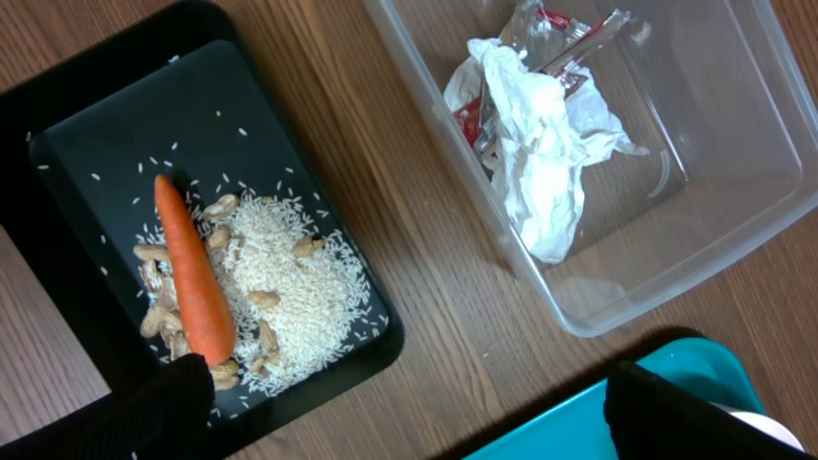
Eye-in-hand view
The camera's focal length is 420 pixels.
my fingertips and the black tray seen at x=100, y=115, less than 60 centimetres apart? yes
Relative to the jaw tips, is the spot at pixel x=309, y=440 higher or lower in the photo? lower
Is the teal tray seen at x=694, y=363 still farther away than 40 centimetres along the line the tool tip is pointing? no
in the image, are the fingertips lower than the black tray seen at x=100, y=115 yes
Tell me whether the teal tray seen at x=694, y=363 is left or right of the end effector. right
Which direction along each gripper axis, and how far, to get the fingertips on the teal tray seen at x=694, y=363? 23.2 centimetres right / 17.1 centimetres down / 18.3 centimetres forward
